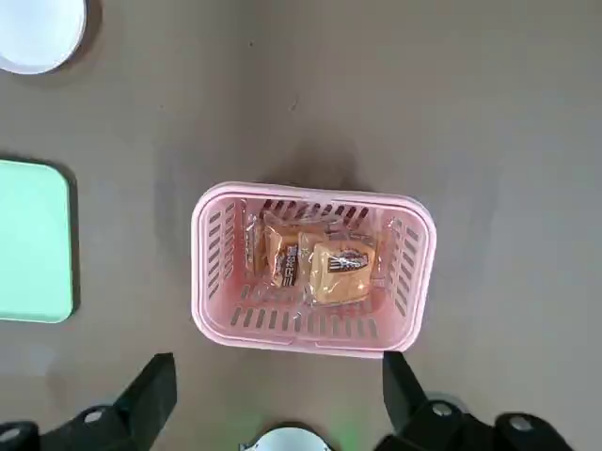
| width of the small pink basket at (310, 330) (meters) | 0.271 |
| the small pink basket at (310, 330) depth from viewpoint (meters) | 0.465 |
